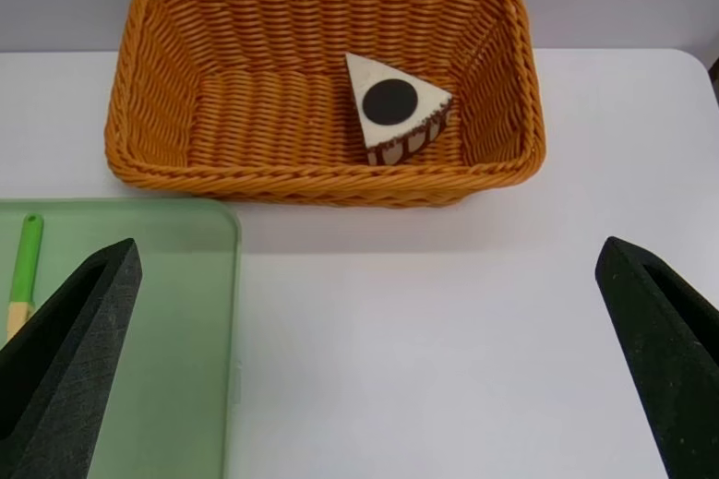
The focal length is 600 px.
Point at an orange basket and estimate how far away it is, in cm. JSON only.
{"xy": [233, 124], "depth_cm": 50.2}
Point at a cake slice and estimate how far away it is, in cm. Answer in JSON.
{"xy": [402, 105], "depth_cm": 43.8}
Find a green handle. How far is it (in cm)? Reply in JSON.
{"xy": [33, 222], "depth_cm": 46.6}
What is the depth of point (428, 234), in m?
0.470
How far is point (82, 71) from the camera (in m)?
0.545
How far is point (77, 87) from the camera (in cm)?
53.8
